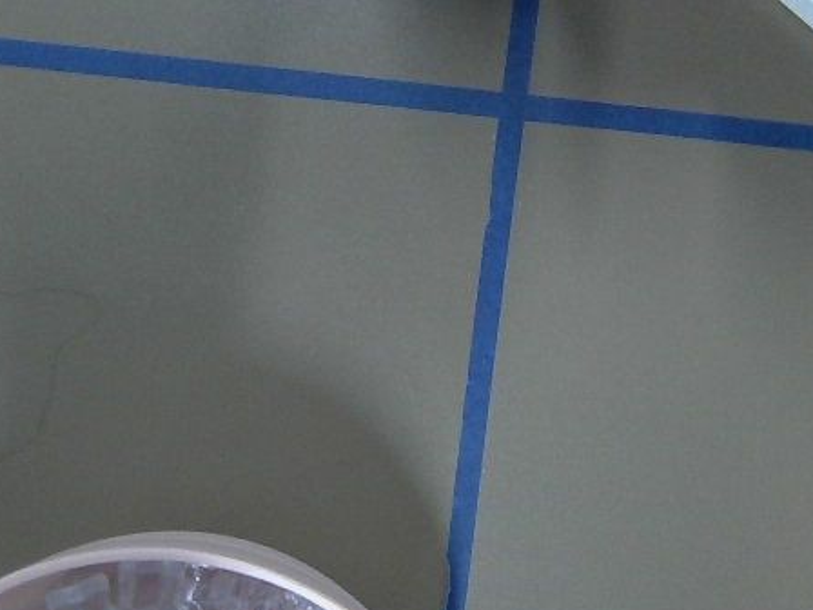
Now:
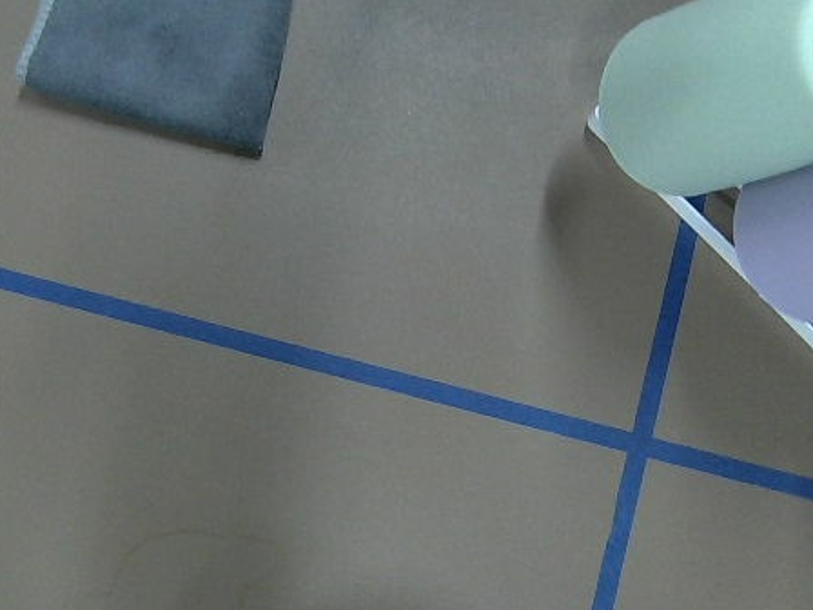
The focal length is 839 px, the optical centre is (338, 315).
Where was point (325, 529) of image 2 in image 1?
[142, 266]
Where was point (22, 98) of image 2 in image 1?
out of view
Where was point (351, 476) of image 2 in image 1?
[163, 199]
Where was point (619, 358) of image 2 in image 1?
[476, 2]
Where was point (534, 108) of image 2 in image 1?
out of view
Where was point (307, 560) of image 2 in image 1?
[126, 305]
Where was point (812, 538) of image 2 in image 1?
[735, 189]
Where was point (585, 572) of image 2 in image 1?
[462, 271]
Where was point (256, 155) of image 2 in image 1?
out of view
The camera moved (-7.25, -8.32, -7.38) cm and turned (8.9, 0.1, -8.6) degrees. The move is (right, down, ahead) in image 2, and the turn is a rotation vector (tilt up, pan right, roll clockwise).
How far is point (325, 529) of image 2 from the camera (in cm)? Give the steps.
Match in image 1: (142, 266)
Lens distortion: small
Corrected for the turn = (142, 266) rotated by (-8.9, -0.1, 8.6) degrees = (140, 367)
Shift in x = 140 − 325 = -185 px
Pixels from centre = 140 − 338 = -198 px
Depth = (focal length × move right − pixels from centre × move ahead) / shift = (839 × (-7.25) − (-198) × (-7.38)) / (-185) = (-6082.75 − 1461.24) / (-185) = -7543.99 / (-185) = 40.8 cm
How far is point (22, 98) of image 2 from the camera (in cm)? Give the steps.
Match in image 1: out of view, so can't triangulate
Estimated depth ≈ 42.9 cm
